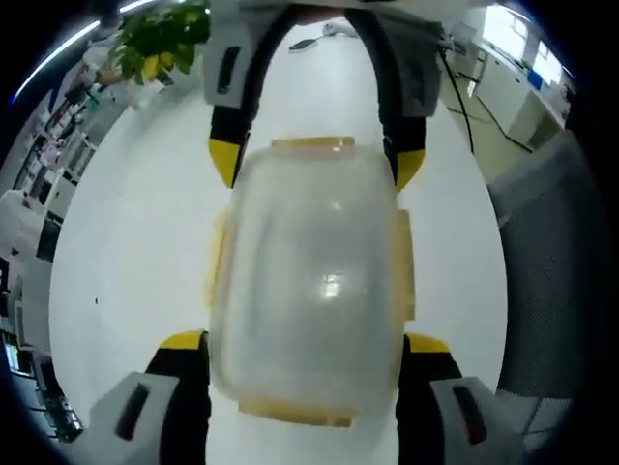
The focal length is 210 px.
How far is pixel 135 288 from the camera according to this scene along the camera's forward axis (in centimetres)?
19.7

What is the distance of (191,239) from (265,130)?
0.176 meters

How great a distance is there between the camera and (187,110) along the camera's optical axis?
0.329 metres

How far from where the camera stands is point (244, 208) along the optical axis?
0.530ft

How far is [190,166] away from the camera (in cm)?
25.3

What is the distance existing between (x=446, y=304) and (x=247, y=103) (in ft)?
0.713

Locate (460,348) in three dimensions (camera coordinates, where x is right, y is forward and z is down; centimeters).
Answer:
(14.7, 13.4, 10.4)

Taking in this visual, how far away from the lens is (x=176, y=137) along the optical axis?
0.293m

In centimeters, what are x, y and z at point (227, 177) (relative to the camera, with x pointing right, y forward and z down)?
(-5.3, 12.3, -4.1)

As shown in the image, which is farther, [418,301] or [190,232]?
[190,232]

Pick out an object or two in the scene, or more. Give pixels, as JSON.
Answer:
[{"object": "container", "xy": [311, 291]}, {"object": "white table", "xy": [126, 252]}]

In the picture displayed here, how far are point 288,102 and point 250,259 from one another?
0.269 metres

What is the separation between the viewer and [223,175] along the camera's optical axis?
0.122 meters

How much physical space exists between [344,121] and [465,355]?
313mm

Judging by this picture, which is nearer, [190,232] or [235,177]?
[235,177]

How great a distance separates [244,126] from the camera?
3.78 inches

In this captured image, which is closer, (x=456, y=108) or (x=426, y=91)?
(x=426, y=91)

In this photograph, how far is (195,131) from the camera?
286 mm
